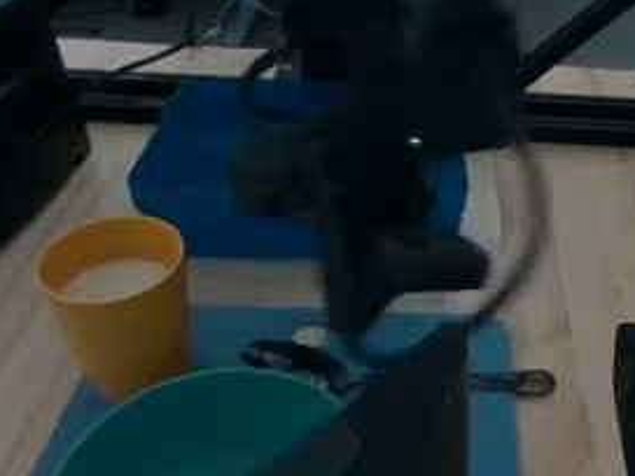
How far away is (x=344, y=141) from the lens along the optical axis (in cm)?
39.0

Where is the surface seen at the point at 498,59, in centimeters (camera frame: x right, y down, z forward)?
(8.0, -8.0, 32.8)

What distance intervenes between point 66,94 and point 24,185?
0.097 metres

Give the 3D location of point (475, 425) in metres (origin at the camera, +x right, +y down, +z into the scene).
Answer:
(0.101, 0.121, 0.478)

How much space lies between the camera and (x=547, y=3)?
11.008 ft

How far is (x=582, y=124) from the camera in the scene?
0.759 metres

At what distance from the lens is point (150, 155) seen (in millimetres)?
640

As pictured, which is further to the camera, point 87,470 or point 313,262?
point 313,262

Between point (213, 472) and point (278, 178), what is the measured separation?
0.172m

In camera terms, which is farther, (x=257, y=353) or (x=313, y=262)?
(x=313, y=262)

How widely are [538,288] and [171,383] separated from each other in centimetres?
29.7

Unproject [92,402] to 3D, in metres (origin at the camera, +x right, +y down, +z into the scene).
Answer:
(-0.137, 0.103, 0.514)

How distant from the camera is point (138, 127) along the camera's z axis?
2.633 feet

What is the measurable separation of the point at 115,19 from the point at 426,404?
3571 millimetres

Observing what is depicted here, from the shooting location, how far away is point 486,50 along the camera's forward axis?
326 mm

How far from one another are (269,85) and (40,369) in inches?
12.76

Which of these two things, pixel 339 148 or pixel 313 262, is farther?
pixel 313 262

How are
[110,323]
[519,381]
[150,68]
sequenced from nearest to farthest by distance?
[110,323] → [519,381] → [150,68]

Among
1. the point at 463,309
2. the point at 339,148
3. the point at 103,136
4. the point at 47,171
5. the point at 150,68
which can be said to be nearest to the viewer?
the point at 339,148

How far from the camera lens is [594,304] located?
22.18 inches

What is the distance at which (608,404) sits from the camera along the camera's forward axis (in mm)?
484

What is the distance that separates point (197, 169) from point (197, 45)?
25.8 cm

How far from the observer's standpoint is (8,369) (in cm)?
54.3
